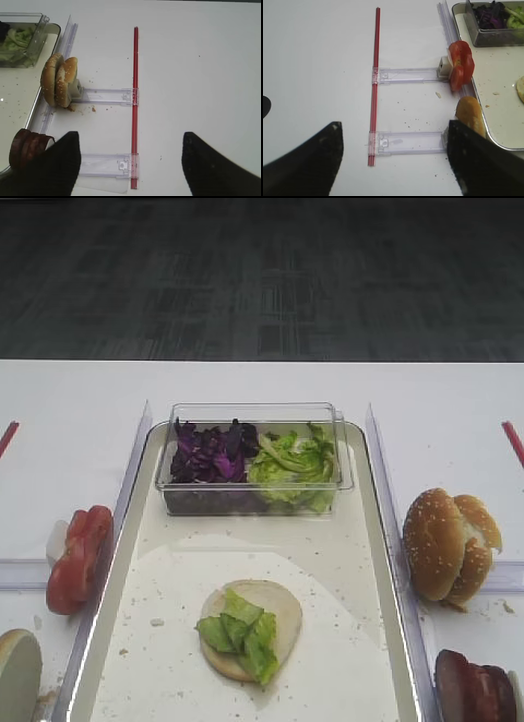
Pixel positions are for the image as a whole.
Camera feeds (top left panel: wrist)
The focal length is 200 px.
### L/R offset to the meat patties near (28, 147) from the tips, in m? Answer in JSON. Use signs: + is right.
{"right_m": -0.141}

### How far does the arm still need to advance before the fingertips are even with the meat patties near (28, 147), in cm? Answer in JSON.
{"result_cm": 13.2}

